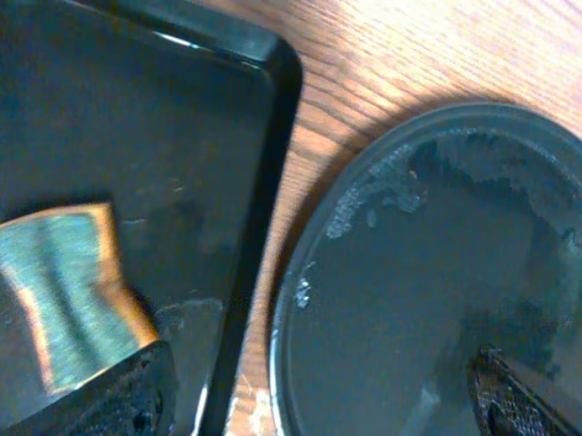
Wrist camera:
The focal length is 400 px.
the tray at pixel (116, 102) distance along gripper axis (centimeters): 17.0
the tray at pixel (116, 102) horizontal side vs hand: left
